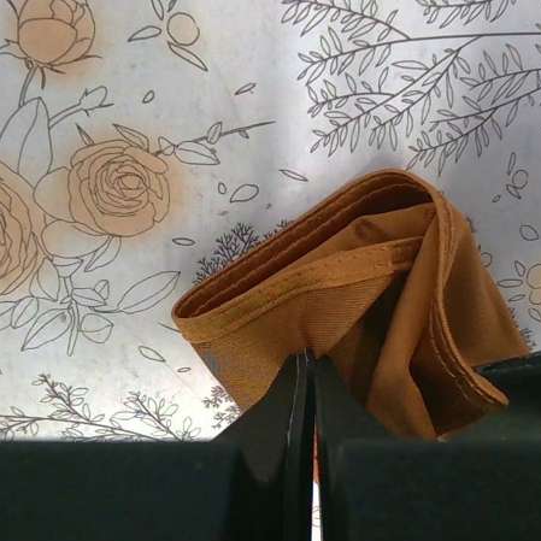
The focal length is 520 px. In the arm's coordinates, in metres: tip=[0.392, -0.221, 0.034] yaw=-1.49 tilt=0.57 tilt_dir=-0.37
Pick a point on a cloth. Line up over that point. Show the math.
Cloth: pixel (364, 288)
Spot straight below the gripper: (295, 330)
Offset right in the picture ≈ 0.015 m
Offset up in the picture ≈ 0.021 m
Picture right, in the arm's axes = (cos(yaw), sin(yaw)) = (cos(-1.49), sin(-1.49)) = (0.081, -0.997)
Picture up, in the arm's axes = (-sin(yaw), cos(yaw)) = (0.997, 0.081)
Move = offset right × picture right + offset up × picture up = 0.015 × (0.081, -0.997) + 0.021 × (0.997, 0.081) = (0.022, -0.013) m
Goal = tip + move = (0.392, -0.221) + (0.022, -0.013) = (0.414, -0.234) m
Distance to move = √(0.022² + (-0.013)²) = 0.026 m
Lined up to begin with (within 0.02 m)? 0.026 ≥ 0.02, so no
